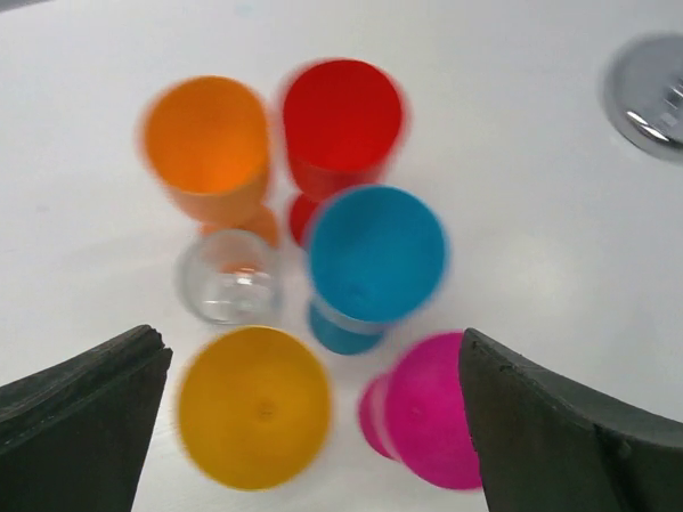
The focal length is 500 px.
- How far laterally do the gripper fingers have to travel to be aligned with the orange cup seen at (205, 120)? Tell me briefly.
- Probably 80 mm left.
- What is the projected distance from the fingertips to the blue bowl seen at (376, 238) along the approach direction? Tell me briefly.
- 157 mm ahead.
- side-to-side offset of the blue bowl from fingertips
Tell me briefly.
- Best guess: 39 mm right.
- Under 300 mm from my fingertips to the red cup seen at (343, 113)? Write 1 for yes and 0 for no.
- 1
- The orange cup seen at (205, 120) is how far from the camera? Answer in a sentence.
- The depth is 340 mm.
